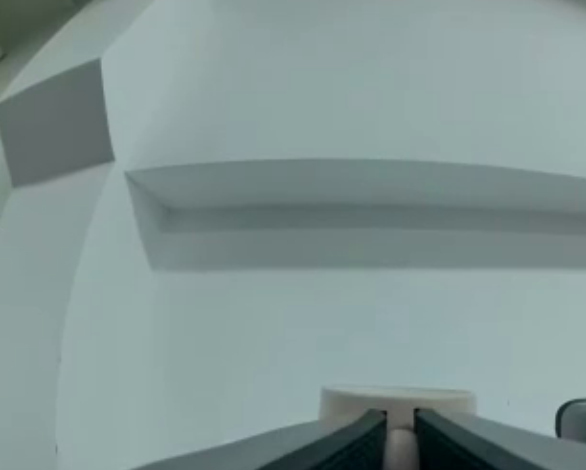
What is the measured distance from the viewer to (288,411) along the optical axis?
49.6 centimetres

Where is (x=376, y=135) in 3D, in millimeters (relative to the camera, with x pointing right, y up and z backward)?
(148, 193, -528)

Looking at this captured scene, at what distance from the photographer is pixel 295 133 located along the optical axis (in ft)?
1.857

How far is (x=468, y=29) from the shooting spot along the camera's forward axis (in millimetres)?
689

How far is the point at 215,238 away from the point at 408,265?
0.438 meters

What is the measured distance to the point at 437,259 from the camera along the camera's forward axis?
554 mm

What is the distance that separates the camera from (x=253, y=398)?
524 mm

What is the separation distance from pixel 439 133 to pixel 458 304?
353 millimetres

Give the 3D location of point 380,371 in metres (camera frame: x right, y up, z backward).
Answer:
(0.149, -0.256, -0.486)

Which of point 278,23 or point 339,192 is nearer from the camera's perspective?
point 339,192

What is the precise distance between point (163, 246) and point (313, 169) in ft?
1.326

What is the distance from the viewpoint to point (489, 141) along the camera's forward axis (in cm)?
47.7

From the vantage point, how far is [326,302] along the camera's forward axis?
572 mm

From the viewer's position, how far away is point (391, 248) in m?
0.591

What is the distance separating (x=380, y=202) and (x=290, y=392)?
1.446ft

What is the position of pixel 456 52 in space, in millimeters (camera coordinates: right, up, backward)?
(391, 510, -632)

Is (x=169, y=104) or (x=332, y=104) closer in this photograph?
(x=332, y=104)

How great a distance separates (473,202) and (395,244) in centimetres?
21.3

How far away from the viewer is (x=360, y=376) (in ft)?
1.610

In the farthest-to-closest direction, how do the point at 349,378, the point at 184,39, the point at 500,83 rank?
the point at 184,39
the point at 500,83
the point at 349,378

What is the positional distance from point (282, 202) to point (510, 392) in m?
0.639

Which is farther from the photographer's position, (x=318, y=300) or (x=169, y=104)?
(x=169, y=104)

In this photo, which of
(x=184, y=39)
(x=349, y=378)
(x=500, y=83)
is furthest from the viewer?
(x=184, y=39)
